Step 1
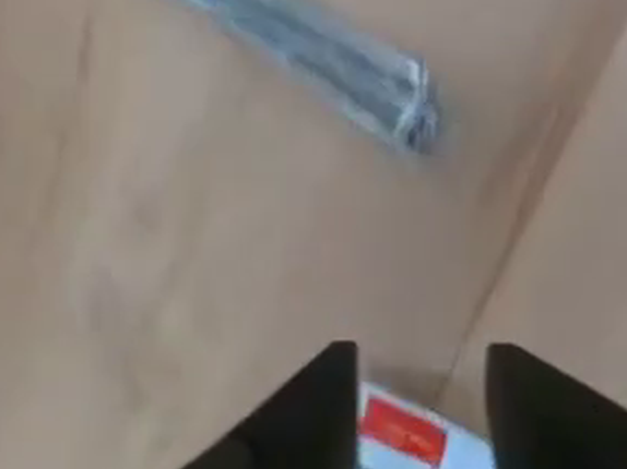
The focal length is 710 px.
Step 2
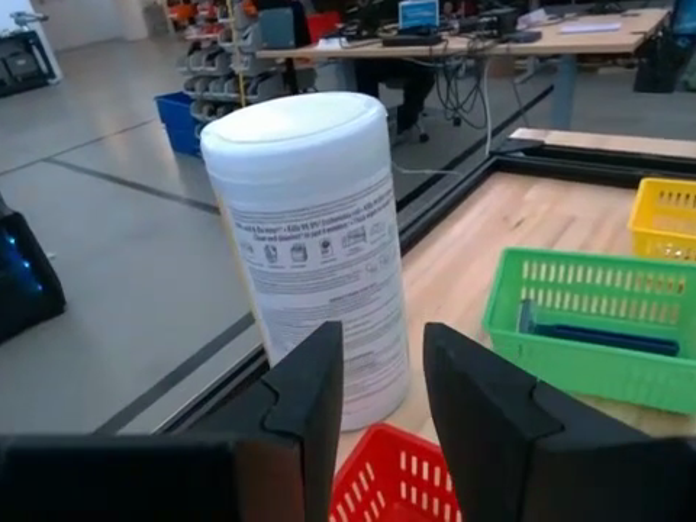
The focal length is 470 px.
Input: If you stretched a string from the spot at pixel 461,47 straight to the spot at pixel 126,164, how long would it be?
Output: The segment joining the spot at pixel 461,47 and the spot at pixel 126,164 has a length of 2858 mm.
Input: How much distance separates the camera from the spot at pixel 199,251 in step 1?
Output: The distance from the camera to the spot at pixel 199,251 in step 1 is 162 mm.
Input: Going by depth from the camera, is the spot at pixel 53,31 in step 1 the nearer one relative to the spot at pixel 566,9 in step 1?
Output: no
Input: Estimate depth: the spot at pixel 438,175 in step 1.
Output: The spot at pixel 438,175 in step 1 appears at a camera distance of 148 mm.
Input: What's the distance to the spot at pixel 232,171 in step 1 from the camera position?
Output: The spot at pixel 232,171 in step 1 is at a depth of 158 mm.
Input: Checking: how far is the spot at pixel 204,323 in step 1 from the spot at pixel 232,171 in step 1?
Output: The vector from the spot at pixel 204,323 in step 1 to the spot at pixel 232,171 in step 1 has a length of 36 mm.
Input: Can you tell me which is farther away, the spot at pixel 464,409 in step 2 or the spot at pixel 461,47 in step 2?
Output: Of the spot at pixel 464,409 in step 2 and the spot at pixel 461,47 in step 2, the camera is farther from the spot at pixel 461,47 in step 2.
